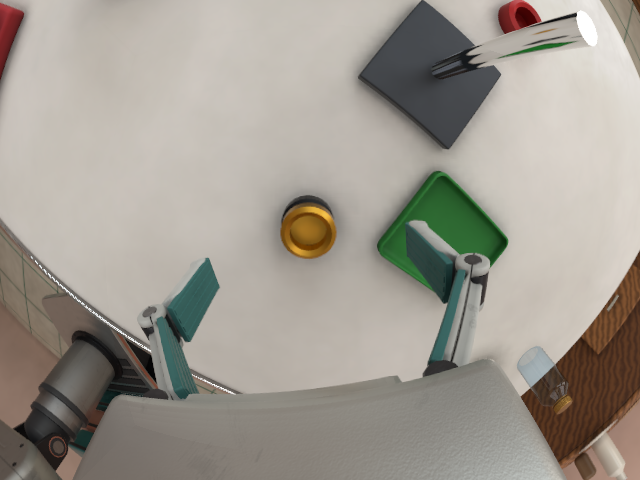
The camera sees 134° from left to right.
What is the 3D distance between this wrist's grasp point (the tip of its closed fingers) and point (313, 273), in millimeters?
109

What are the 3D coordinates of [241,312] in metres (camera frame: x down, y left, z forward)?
(0.082, 0.089, 0.296)

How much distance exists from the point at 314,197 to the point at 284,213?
0.030 m

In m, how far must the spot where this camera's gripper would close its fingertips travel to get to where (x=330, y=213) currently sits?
0.078

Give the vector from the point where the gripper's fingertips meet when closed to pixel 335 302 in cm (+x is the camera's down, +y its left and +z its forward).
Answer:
(5.5, -2.5, 12.2)

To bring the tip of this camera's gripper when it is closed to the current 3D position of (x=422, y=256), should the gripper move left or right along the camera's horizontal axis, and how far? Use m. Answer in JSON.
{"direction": "right", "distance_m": 0.065}

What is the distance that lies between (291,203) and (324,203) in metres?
0.029

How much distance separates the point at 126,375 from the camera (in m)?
0.602

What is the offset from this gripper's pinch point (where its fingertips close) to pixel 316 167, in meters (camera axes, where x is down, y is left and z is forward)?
(-0.077, -0.005, 0.065)

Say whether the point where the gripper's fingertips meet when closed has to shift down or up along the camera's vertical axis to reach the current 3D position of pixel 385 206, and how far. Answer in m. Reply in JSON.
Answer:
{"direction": "up", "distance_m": 0.045}

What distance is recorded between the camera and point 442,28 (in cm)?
17.5

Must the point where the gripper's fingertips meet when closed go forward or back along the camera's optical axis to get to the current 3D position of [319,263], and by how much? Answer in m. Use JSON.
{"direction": "forward", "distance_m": 0.102}

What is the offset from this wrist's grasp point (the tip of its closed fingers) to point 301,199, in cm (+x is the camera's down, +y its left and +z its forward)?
(-4.8, 0.8, 6.3)

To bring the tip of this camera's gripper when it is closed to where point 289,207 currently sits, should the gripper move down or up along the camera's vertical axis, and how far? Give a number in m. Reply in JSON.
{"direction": "up", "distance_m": 0.041}

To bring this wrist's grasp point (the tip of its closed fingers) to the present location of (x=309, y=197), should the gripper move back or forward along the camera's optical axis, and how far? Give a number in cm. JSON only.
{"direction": "forward", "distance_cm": 6.7}

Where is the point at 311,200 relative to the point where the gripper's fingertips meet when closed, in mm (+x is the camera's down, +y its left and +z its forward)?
(-47, -1, 63)

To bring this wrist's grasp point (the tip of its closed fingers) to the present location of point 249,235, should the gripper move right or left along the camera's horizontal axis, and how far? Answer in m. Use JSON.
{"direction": "left", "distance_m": 0.060}

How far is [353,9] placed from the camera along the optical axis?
180 millimetres

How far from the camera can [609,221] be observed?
0.268m
